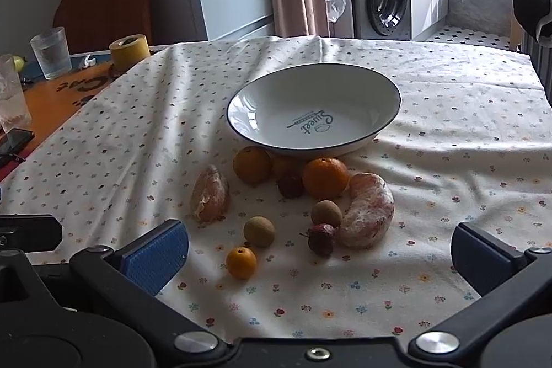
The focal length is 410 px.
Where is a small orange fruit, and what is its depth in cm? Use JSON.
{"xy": [252, 165], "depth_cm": 40.9}
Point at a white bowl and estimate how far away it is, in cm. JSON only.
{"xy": [322, 108], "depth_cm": 52.8}
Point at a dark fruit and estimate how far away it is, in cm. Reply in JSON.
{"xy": [320, 235], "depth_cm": 32.6}
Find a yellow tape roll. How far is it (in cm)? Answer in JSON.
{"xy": [127, 51], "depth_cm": 73.1}
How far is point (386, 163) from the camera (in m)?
0.429
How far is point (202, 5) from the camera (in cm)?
122.0
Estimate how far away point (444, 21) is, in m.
2.892
